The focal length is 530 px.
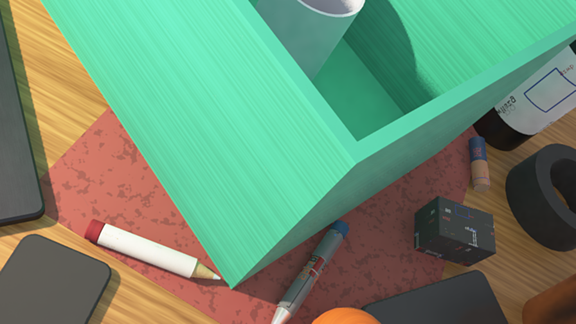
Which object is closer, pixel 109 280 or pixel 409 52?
pixel 109 280

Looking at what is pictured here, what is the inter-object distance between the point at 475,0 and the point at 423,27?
0.209 ft

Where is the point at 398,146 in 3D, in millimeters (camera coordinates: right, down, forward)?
(64, -9, 311)

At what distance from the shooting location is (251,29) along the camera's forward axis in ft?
0.927

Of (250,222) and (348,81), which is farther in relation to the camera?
(348,81)

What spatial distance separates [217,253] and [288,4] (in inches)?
9.00

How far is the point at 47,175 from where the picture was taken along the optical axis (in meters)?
0.428

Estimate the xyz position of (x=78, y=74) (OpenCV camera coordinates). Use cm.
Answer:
(-19.0, -8.0, 48.4)

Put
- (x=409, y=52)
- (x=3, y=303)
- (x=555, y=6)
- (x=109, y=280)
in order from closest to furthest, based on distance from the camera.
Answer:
(x=3, y=303), (x=109, y=280), (x=555, y=6), (x=409, y=52)

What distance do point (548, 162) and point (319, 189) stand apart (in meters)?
0.409

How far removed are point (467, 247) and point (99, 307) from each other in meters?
0.331

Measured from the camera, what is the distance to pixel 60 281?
387mm

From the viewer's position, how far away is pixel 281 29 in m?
0.502

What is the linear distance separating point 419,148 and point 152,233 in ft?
0.737

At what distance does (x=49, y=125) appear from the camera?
450 millimetres

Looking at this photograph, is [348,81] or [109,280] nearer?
[109,280]

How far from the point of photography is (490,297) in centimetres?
52.4

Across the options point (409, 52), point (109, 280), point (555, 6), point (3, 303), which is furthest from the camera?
point (409, 52)

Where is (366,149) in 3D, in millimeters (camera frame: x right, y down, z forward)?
(40, -6, 270)

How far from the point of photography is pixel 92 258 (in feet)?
1.323

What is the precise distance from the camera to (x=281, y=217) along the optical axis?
1.101ft

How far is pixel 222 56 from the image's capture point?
1.029 feet

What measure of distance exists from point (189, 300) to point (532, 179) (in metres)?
0.391
